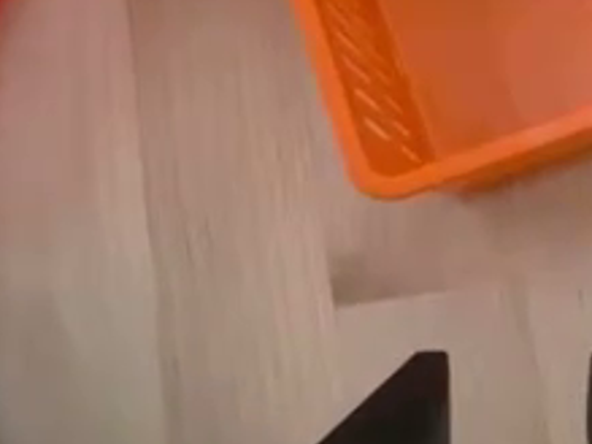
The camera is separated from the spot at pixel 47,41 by 255 millimetres.
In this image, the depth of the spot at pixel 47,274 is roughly 239 millimetres.
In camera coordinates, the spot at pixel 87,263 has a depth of 237 millimetres.
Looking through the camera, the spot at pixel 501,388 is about 202 millimetres away.
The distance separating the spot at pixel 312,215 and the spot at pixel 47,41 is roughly 90 millimetres.
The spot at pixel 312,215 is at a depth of 224 millimetres.
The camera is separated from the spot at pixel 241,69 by 238 millimetres.
